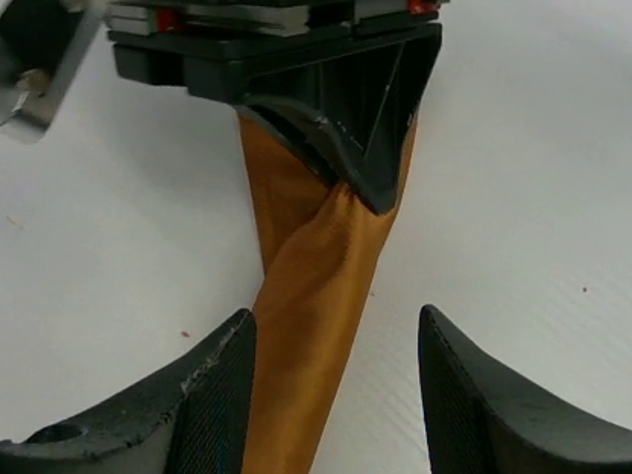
What's the straight-line gap from fingertip to the napkin located at 307,304?
8.8 cm
